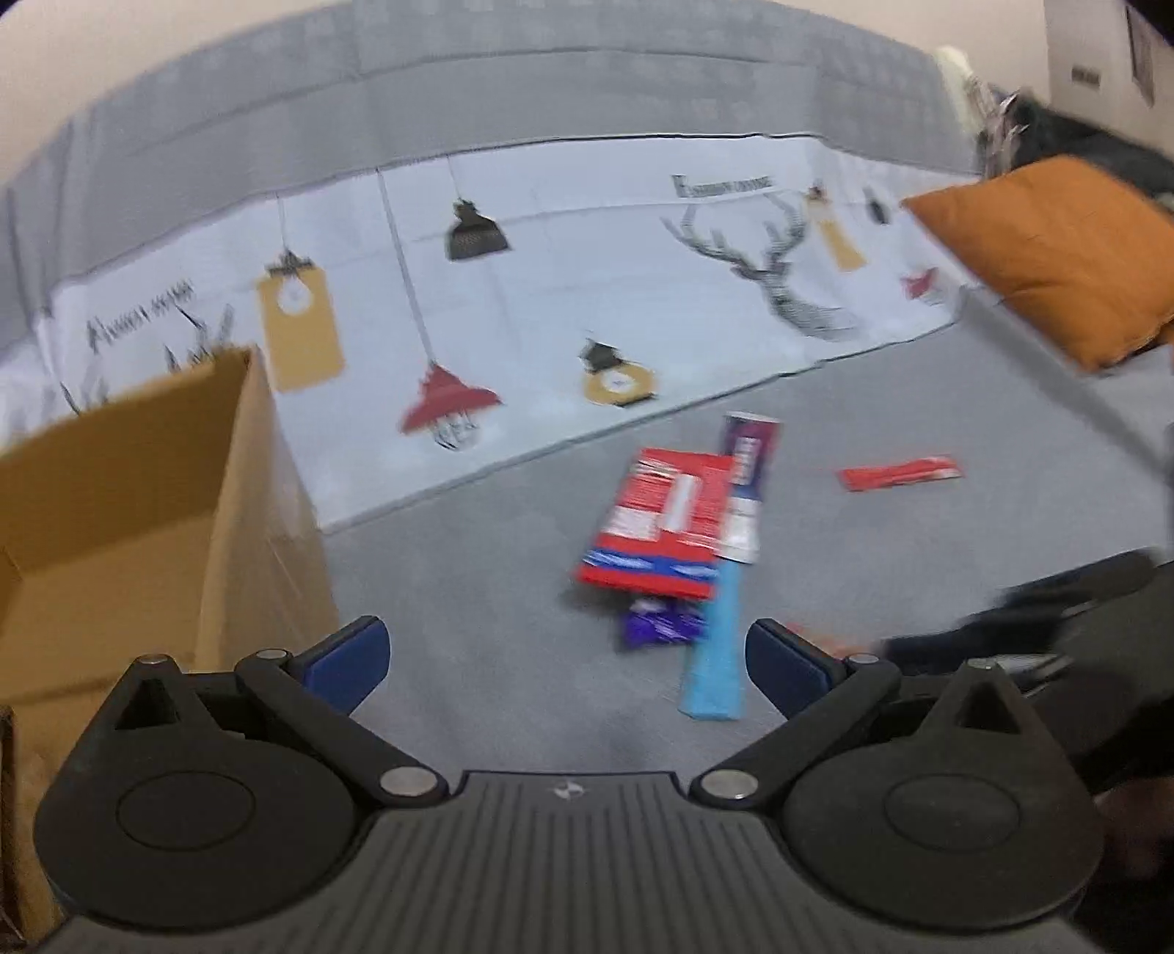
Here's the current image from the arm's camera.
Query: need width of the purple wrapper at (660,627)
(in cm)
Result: approximately 2.3cm
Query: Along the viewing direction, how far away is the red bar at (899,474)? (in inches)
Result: approximately 13.2in
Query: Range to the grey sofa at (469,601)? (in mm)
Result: approximately 286mm
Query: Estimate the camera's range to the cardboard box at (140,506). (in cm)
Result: approximately 28.3cm
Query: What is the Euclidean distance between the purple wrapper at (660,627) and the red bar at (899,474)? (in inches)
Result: approximately 8.7in
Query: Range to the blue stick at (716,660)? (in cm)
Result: approximately 24.0cm
